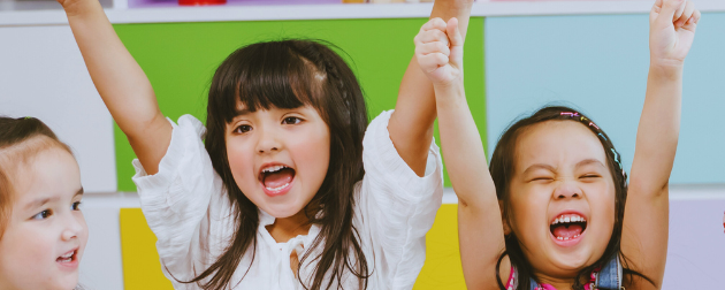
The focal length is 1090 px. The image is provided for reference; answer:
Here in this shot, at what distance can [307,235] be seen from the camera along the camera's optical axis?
1418mm

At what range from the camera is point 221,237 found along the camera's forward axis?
1.45 meters

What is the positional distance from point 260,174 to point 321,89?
133 mm

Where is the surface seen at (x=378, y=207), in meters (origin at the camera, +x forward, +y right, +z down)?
(1.37, 0.02, 0.08)

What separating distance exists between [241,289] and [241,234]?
7 centimetres

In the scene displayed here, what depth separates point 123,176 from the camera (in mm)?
2553

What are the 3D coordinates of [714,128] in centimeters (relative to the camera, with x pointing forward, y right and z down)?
(233, 77, -4)

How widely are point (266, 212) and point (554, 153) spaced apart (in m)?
0.37

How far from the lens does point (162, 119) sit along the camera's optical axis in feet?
5.00

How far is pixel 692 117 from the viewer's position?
7.64ft

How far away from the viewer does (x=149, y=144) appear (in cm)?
151

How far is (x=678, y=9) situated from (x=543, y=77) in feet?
3.54

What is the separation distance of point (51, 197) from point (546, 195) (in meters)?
0.57

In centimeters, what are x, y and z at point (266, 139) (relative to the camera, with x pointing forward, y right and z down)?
(138, -12, -1)

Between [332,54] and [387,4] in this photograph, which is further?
[387,4]

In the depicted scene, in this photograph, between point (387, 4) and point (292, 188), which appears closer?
point (292, 188)

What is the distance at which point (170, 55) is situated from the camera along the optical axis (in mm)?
2474

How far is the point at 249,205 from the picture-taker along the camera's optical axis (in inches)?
57.1

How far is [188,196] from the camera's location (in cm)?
141

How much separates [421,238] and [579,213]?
208 millimetres
